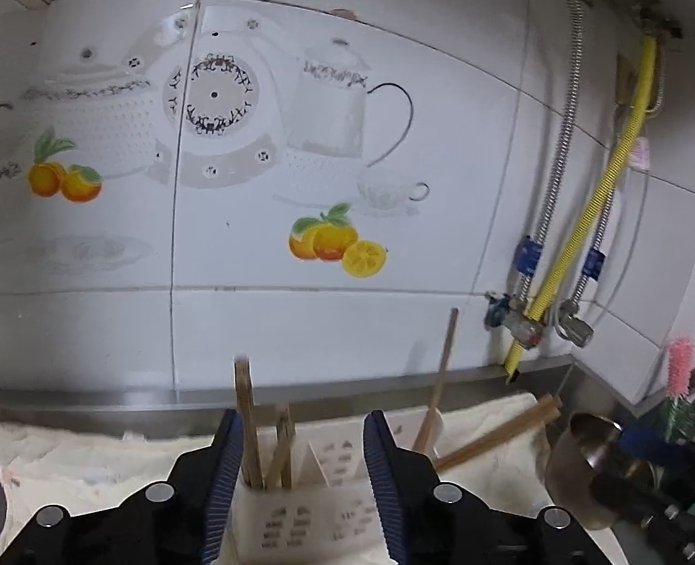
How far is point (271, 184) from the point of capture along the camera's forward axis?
0.976 ft

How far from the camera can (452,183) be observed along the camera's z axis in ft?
1.196

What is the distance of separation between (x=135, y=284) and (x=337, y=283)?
184 mm

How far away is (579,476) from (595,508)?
54 millimetres

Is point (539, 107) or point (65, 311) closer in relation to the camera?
point (65, 311)

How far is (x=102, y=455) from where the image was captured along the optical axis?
0.266 metres

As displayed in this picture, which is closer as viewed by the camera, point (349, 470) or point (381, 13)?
point (381, 13)

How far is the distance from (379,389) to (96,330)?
0.992 feet

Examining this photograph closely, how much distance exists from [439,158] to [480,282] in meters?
0.163

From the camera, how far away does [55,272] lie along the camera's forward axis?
24.4 centimetres

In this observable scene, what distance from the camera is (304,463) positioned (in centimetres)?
29.6

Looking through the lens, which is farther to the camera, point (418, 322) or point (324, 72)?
point (418, 322)

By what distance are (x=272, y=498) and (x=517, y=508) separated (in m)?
0.358

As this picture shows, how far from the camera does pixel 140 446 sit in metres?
0.284

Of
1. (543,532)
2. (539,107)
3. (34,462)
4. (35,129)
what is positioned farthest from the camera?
(539,107)

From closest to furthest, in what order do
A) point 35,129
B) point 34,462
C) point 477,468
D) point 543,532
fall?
point 543,532 → point 35,129 → point 34,462 → point 477,468

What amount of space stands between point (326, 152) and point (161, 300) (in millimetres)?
188

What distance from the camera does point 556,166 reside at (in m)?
0.361

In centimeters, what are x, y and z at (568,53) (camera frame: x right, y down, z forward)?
(29.1, -30.1, 35.9)

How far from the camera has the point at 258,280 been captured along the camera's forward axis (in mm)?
326

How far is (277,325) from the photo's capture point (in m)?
0.352

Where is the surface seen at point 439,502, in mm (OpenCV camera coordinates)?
(21, 45, 69)

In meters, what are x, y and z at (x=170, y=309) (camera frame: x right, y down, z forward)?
(-0.153, 0.021, 0.302)
